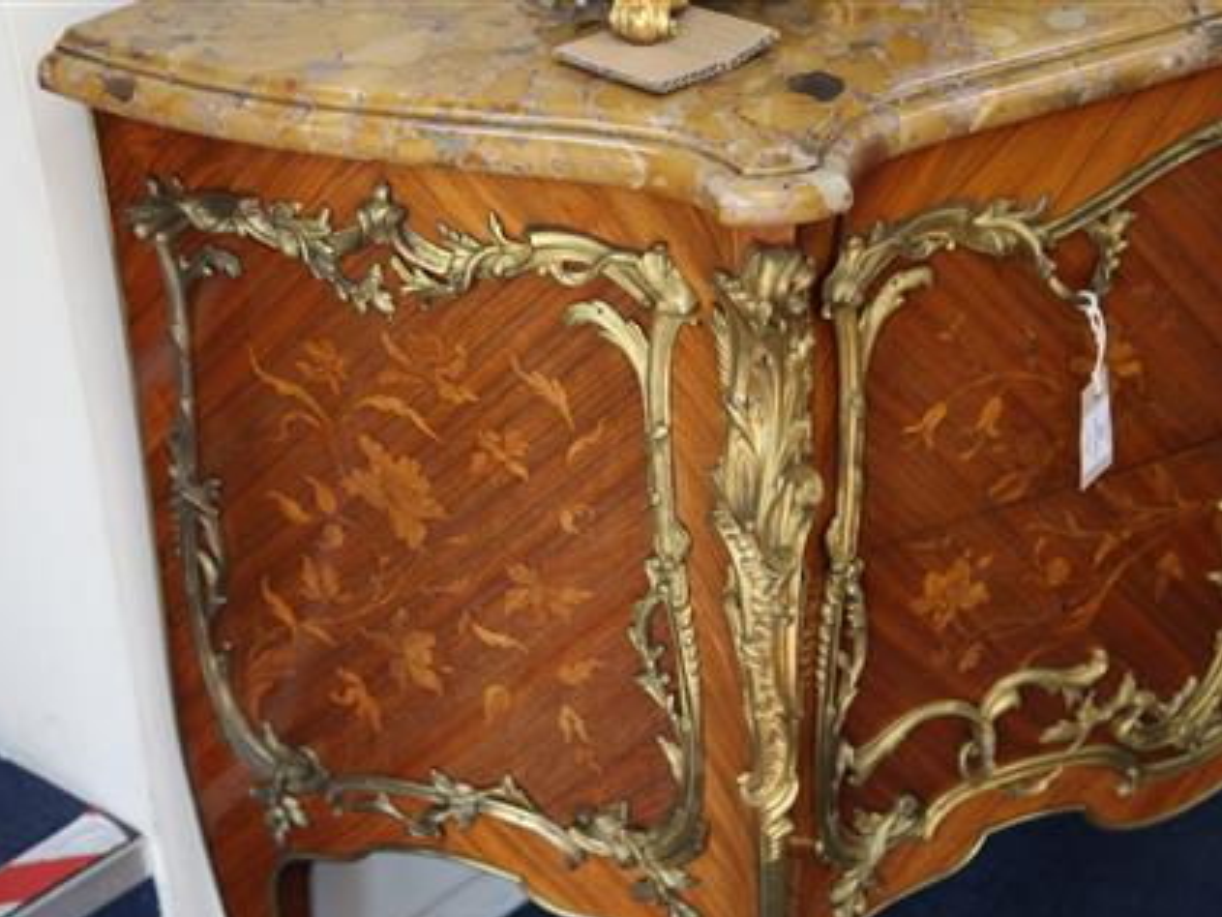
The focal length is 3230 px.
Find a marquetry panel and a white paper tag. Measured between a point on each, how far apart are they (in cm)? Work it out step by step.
Marquetry panel: pixel (436, 535), depth: about 232.4 cm
White paper tag: pixel (1095, 401), depth: about 225.0 cm
Gap in the image plane: about 47.0 cm
Depth gap = 232.4 - 225.0 = 7.4 cm
Total distance = sqrt(gap in the image plane^2 + depth gap^2) = sqrt(47.0^2 + 7.4^2) = 47.6 cm
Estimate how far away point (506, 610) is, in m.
2.321
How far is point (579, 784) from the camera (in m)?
2.356
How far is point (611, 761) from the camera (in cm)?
232.9
